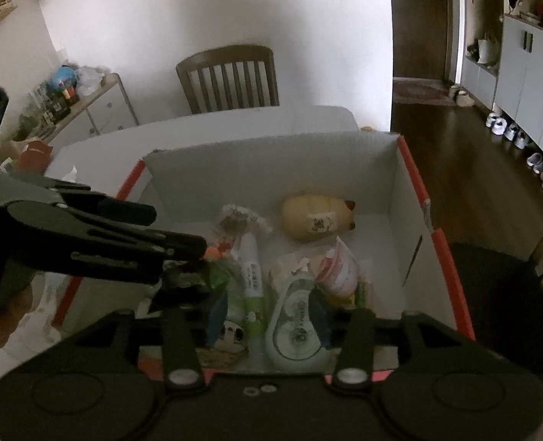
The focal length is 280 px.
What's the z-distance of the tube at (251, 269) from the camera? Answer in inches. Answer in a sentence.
The z-distance from the camera to the tube at (251, 269) is 9.4 in.
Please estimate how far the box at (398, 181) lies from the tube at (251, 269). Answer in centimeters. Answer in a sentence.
The direct distance between the box at (398, 181) and the tube at (251, 269) works out to 16.6 cm.
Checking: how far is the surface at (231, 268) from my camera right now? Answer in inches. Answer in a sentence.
The camera is separated from the surface at (231, 268) by 9.4 in.
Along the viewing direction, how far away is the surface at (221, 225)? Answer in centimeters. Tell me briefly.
The depth of the surface at (221, 225) is 27.8 cm.
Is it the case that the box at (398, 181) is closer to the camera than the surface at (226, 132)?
Yes.
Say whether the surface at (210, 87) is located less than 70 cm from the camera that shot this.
No.
